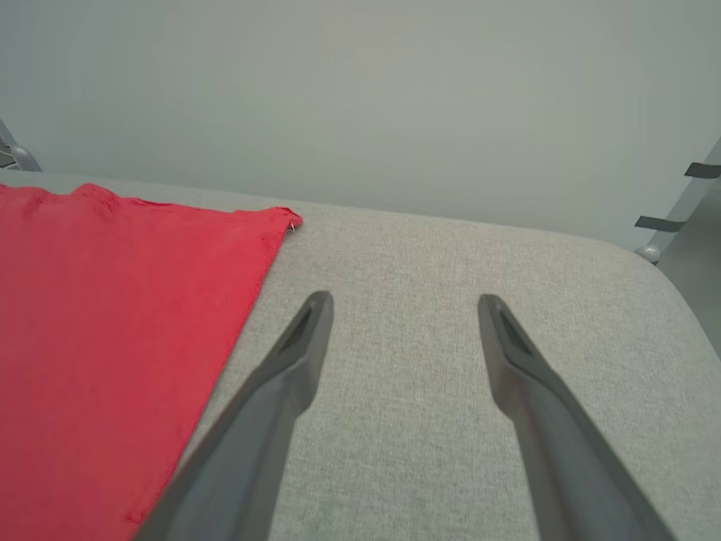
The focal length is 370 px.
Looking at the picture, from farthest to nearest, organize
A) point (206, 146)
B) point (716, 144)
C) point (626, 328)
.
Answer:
point (206, 146), point (716, 144), point (626, 328)

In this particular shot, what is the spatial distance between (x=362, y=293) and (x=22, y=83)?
739 millimetres

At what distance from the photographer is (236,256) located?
1.107 feet

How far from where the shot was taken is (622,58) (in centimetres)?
38.8

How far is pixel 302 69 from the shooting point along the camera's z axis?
1.617ft

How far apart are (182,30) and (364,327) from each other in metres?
0.49

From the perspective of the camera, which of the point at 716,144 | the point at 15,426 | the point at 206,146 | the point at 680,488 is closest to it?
the point at 680,488

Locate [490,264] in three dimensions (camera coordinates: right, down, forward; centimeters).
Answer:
(12.3, -0.6, 33.9)

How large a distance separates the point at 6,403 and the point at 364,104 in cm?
46.7

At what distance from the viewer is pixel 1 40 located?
1.913 ft

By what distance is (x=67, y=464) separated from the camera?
21.2 cm

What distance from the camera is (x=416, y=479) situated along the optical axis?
0.674 feet

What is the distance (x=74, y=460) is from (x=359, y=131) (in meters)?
0.47

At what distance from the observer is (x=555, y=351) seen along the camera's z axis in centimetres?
26.8

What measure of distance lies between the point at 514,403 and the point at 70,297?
0.34 metres

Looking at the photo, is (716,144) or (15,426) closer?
(15,426)

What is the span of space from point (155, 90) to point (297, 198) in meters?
0.26

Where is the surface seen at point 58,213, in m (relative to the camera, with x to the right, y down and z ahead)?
(-0.303, -0.058, 0.385)

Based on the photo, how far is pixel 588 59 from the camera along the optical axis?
0.40 meters

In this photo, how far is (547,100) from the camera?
1.441ft

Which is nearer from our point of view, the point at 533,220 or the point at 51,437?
the point at 51,437

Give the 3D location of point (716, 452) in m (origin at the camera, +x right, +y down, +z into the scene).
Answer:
(0.238, 0.122, 0.219)

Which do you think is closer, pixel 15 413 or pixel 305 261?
pixel 15 413
